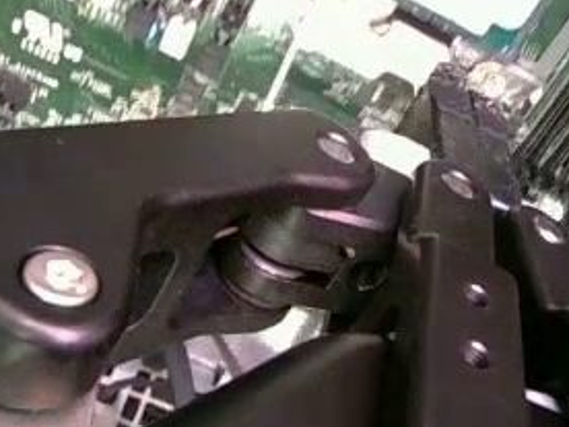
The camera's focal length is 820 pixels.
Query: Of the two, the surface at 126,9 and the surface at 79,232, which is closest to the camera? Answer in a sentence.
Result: Looking at the surface at 126,9 and the surface at 79,232, the camera sits closer to the surface at 79,232.
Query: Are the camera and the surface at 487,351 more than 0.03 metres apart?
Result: yes
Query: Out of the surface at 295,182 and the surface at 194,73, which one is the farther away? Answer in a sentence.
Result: Looking at the surface at 295,182 and the surface at 194,73, the one further back is the surface at 194,73.
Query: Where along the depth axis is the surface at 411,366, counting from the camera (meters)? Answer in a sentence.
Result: The distance from the camera to the surface at 411,366 is 0.077 metres.
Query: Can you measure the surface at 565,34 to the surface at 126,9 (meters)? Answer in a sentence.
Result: Going straight from the surface at 565,34 to the surface at 126,9 covers 0.117 metres.
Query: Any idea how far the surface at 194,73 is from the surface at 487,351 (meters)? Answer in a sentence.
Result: The estimated distance from the surface at 487,351 to the surface at 194,73 is 0.175 metres.
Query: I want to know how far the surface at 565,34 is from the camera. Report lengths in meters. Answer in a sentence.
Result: The distance from the camera to the surface at 565,34 is 0.216 metres.
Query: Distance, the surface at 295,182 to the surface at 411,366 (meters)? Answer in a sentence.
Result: The surface at 295,182 and the surface at 411,366 are 0.034 metres apart.
